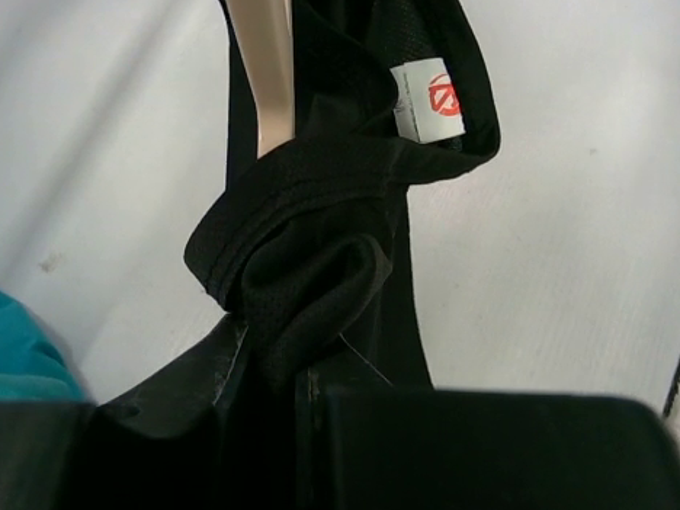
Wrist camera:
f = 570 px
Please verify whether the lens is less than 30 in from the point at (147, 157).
yes
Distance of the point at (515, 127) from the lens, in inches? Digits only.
17.1
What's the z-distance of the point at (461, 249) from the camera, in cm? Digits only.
41.1
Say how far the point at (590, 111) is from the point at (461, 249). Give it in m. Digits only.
0.146
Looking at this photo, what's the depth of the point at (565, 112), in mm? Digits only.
434
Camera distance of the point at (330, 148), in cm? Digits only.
11.9
